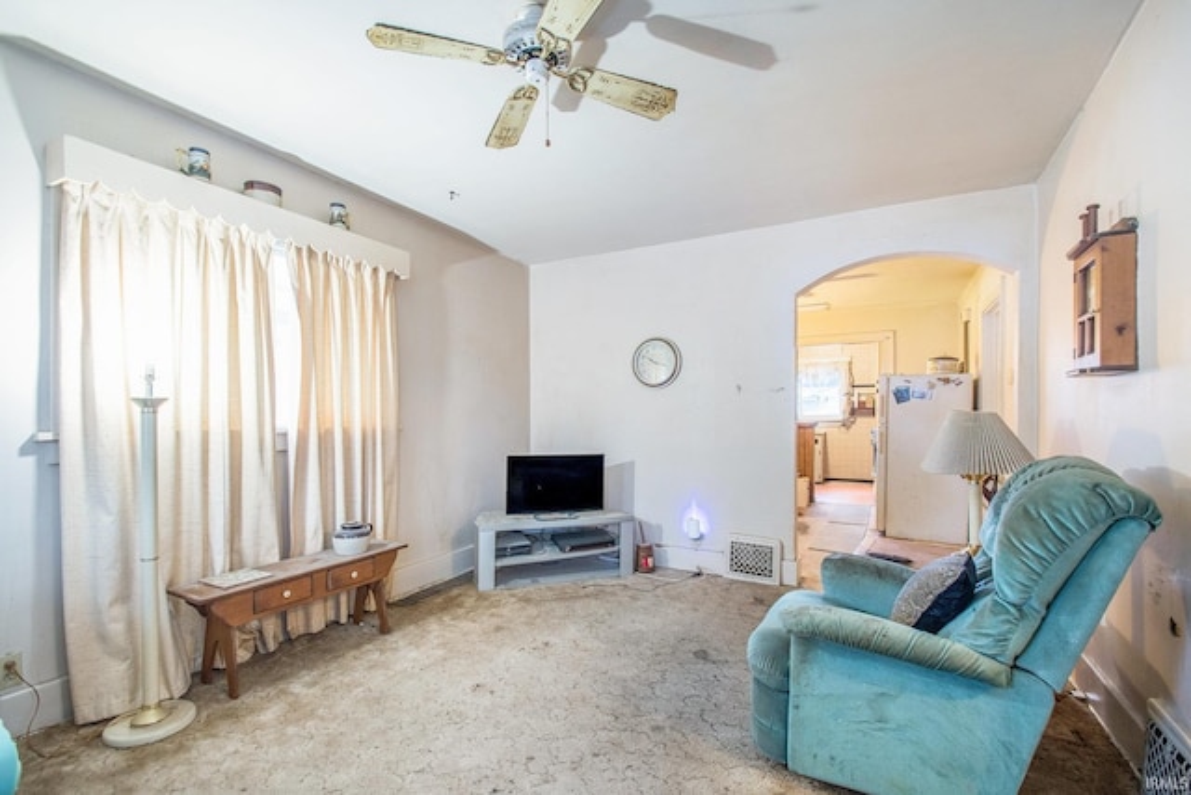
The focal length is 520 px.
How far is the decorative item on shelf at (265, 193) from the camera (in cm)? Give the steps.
Edge pixels: (243, 184), (282, 197)
Physical size ≈ 19.5 cm
Size in the image = sqrt((282 - 243)^2 + (197 - 184)^2) = 41 px
Depth = focal length * physical size / size in the image = 520 * 19.5 / 41 = 247.3 cm
